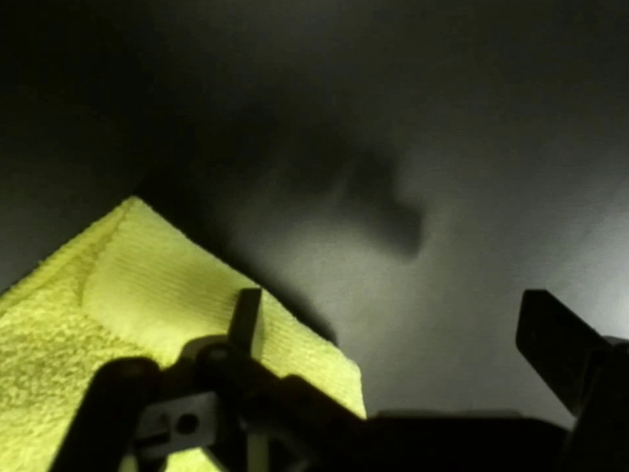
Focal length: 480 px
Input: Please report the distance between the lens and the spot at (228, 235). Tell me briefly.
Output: Estimated at 17.5 cm.
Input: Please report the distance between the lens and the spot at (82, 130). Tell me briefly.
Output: Estimated at 14.9 cm.
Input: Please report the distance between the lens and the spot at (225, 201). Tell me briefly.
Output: Estimated at 17.0 cm.
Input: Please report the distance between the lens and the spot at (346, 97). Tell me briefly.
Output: Estimated at 17.0 cm.
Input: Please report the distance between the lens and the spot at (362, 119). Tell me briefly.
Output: Estimated at 17.5 cm.
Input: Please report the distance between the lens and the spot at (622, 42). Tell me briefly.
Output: Estimated at 19.4 cm.
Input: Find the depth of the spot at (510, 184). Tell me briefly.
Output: Maybe 20.2 cm.
